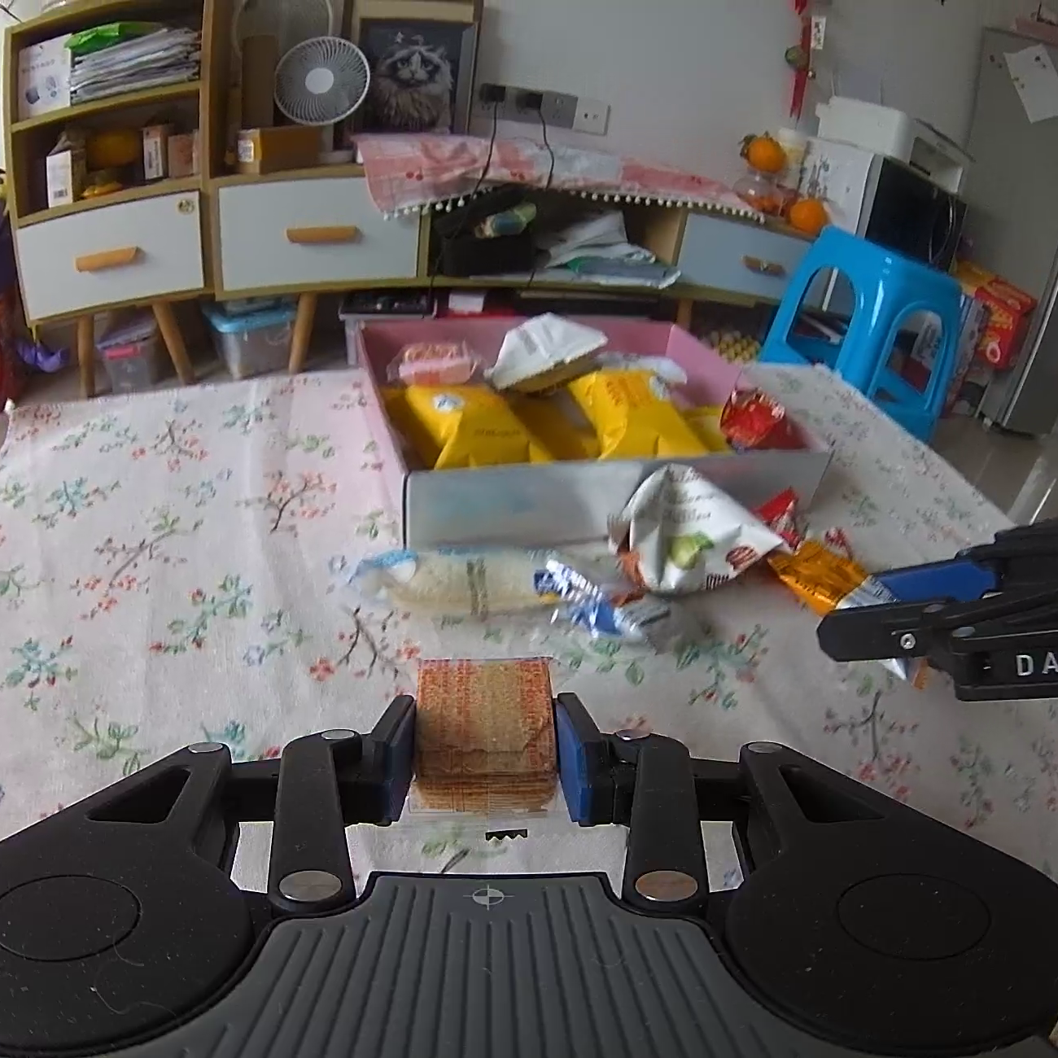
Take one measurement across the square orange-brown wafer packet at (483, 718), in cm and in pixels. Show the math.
True size ~ 3.6 cm
Edges: (482, 660), (485, 814)
Size in the image = sqrt((485 - 482)**2 + (814 - 660)**2) = 154 px
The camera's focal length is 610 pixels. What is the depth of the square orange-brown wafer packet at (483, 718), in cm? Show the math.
Depth = focal length * true size / size in the image = 610 * 3.6 / 154 = 14.3 cm
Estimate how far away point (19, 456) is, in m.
0.32
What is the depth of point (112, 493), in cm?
30.1
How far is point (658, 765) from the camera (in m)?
0.09
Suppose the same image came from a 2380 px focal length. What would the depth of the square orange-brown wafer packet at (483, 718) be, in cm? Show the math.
Depth = focal length * true size / size in the image = 2380 * 3.6 / 154 = 55.6 cm
